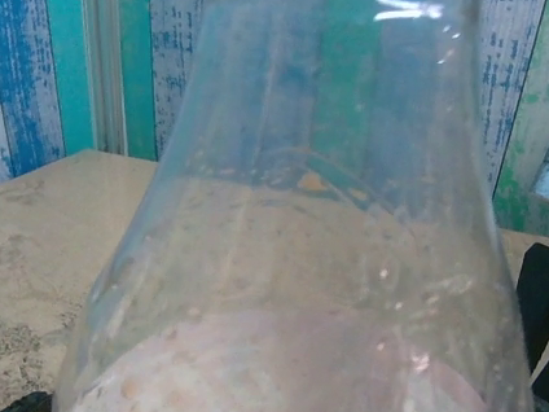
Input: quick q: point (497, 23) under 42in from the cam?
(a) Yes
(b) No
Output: a
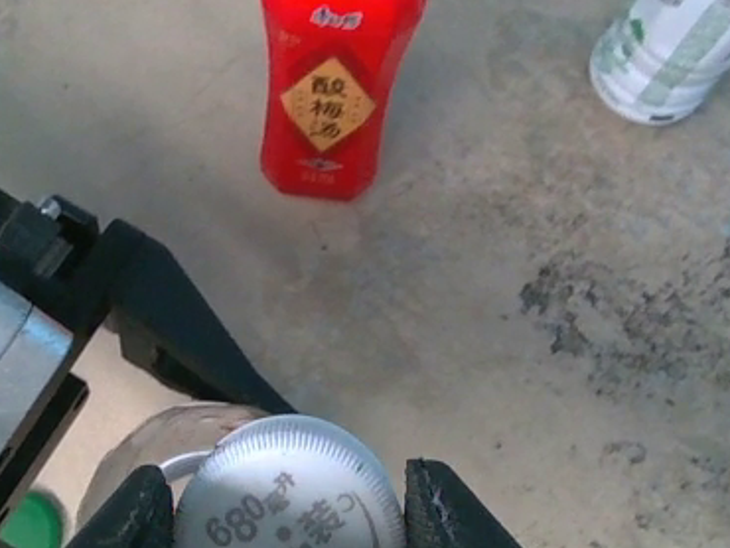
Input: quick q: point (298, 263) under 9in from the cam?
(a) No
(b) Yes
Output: a
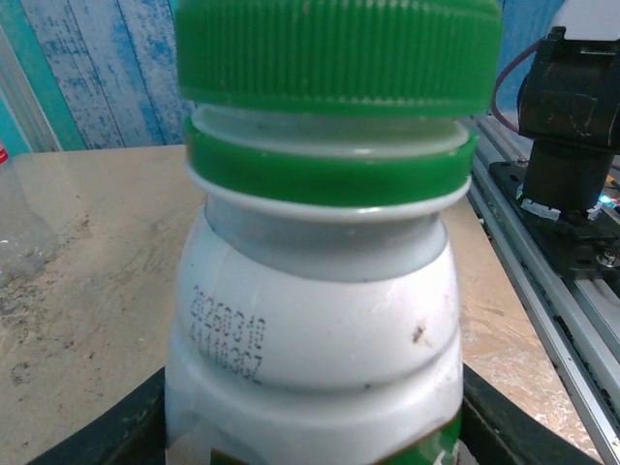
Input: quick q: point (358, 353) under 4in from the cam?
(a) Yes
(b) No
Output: a
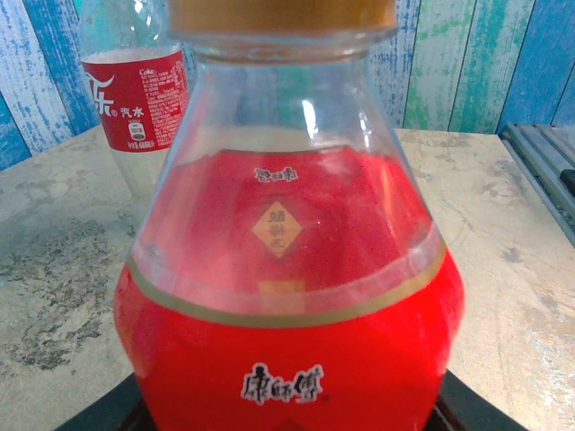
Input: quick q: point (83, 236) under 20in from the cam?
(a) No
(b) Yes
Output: b
